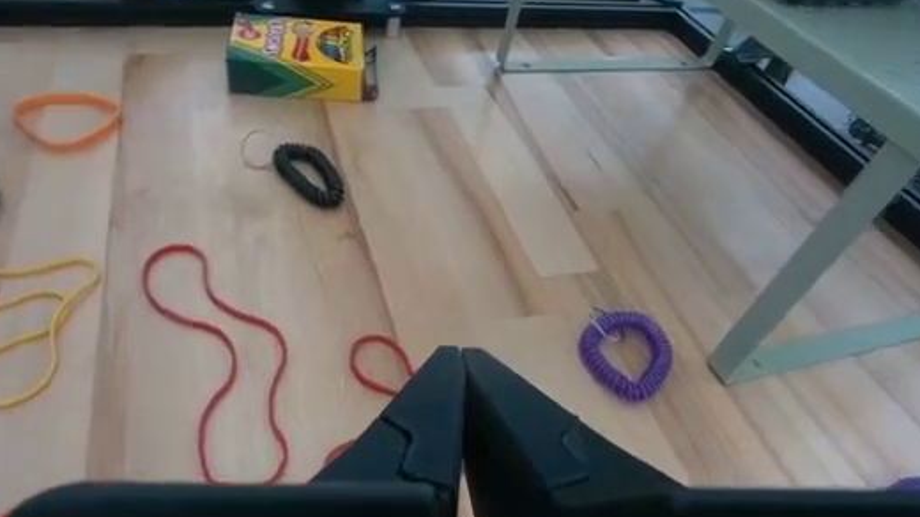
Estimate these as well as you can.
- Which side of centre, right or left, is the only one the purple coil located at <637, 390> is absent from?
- left
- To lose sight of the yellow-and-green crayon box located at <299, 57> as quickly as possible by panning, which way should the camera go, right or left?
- right
